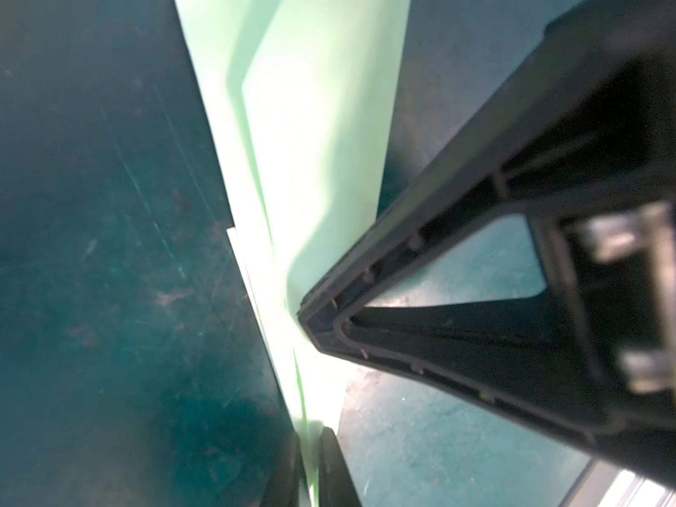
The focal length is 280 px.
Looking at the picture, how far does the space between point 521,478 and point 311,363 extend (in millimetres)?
117

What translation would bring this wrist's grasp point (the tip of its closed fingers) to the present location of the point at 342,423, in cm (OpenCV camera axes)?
(1.2, 0.2, 0.8)

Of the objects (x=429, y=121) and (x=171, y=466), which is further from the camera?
(x=429, y=121)

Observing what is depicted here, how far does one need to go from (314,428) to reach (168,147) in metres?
0.094

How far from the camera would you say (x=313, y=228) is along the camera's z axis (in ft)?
0.306

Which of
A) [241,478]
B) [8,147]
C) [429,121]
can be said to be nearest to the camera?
[8,147]

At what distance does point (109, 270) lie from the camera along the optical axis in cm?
7.2

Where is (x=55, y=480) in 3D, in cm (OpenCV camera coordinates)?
(-7.8, 5.9, 6.8)

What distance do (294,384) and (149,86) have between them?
93mm

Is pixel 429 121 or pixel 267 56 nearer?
pixel 267 56

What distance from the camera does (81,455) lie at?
70 millimetres

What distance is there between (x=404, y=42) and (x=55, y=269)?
12.5 cm

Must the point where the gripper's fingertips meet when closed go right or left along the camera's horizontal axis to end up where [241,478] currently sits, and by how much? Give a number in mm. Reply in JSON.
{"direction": "left", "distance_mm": 21}

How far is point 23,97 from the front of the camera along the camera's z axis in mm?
64

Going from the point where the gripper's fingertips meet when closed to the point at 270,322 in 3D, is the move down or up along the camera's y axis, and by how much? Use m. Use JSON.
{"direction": "up", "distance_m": 0.034}

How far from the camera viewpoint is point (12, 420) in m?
0.064

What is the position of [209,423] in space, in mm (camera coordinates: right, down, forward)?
(-40, 50, 83)

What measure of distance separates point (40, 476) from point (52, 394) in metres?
0.022

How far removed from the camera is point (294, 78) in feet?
0.291

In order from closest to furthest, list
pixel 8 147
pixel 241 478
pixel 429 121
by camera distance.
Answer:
pixel 8 147
pixel 241 478
pixel 429 121

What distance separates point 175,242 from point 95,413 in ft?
0.164

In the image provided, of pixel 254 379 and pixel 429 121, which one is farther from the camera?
pixel 429 121

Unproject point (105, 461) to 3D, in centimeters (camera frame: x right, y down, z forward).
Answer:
(-6.7, 5.6, 7.2)

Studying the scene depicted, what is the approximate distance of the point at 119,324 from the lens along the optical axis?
0.073 meters

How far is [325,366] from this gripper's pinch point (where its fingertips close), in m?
0.020

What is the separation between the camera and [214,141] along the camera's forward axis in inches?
3.18

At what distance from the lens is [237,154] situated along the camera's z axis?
0.272 feet
